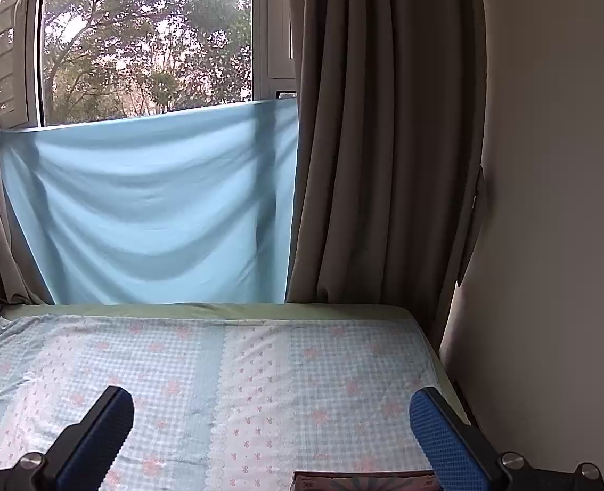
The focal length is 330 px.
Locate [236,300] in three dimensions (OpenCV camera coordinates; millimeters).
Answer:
(-264, 219, 1289)

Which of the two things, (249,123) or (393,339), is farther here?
(249,123)

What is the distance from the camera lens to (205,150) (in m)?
1.053

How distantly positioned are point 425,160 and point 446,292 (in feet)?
1.412

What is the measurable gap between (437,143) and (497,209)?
0.259m

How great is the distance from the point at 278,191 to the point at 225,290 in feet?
1.467

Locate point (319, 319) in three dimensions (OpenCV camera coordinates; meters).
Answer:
(0.055, 0.221, 0.969)

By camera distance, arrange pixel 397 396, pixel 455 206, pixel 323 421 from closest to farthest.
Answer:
pixel 323 421 < pixel 397 396 < pixel 455 206

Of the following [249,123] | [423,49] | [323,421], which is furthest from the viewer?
[249,123]

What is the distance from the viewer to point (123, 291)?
1.214 m

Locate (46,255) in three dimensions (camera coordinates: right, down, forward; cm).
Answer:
(-110.9, -0.1, 111.5)

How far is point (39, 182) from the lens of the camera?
38.96 inches

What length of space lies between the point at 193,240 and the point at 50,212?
64.3cm

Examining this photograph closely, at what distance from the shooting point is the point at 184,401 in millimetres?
667

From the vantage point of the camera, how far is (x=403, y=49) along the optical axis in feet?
2.524

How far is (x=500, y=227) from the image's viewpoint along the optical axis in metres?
0.814

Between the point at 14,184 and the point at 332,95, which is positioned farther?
the point at 14,184

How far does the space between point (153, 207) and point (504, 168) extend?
1.154 m

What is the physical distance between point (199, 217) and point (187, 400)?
669 mm

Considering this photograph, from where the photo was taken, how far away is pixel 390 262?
1071 millimetres

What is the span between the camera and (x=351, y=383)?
747 mm

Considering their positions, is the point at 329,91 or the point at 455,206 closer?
the point at 329,91

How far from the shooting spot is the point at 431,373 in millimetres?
773
